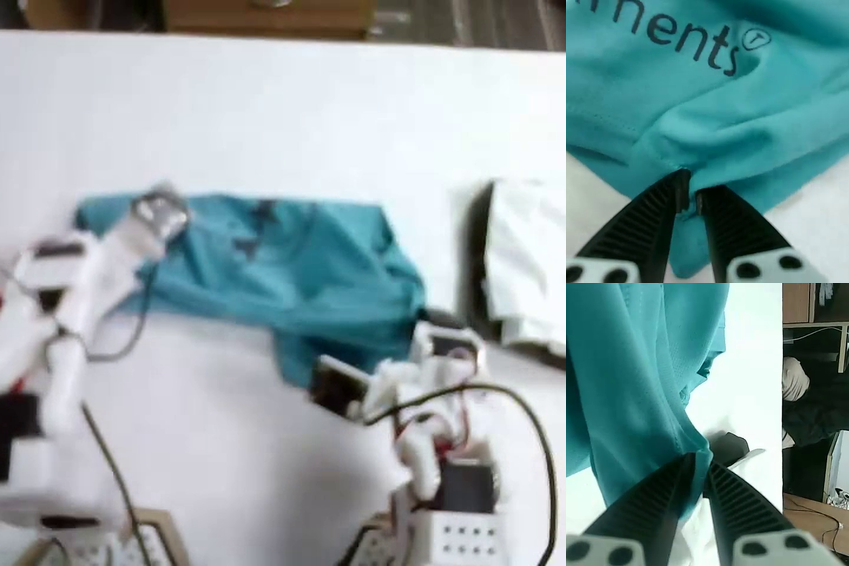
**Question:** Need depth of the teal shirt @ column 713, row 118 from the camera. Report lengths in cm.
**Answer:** Close to 11.8 cm.

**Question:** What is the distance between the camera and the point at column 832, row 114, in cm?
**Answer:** It's 10.7 cm away.

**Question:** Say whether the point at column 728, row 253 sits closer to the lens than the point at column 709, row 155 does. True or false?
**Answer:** true

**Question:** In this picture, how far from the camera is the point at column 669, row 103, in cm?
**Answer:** Roughly 12.4 cm from the viewpoint.

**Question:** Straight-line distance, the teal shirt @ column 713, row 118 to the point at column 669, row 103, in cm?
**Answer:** About 2.2 cm apart.

